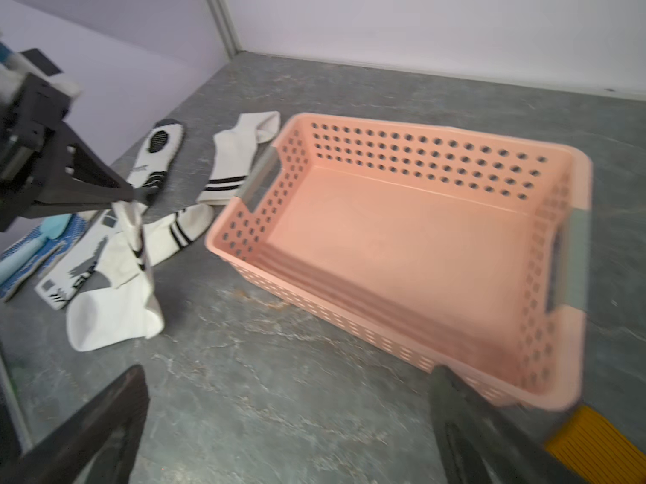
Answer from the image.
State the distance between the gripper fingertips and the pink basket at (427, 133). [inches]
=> The gap is 11.6 in.
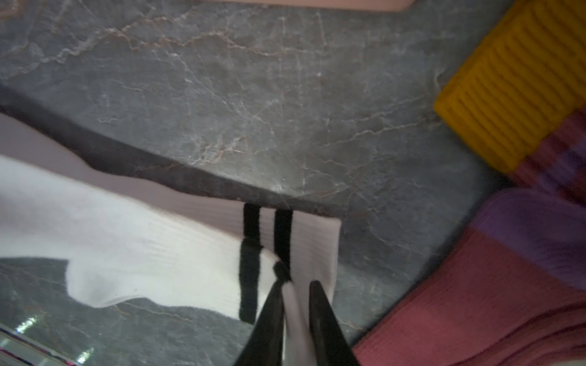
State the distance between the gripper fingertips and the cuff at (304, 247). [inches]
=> The gap is 0.9 in.
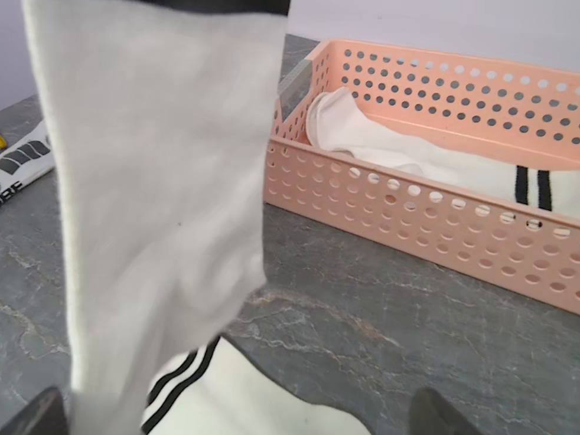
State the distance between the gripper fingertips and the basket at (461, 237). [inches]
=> The gap is 10.3 in.
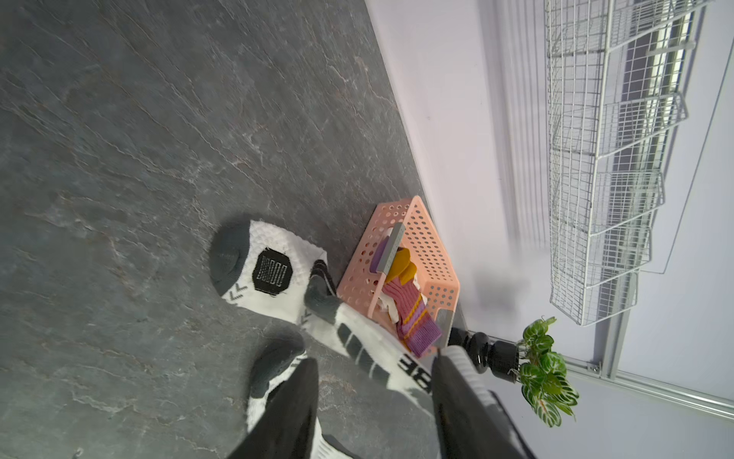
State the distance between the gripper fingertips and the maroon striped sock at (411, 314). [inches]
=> The gap is 17.1 in.
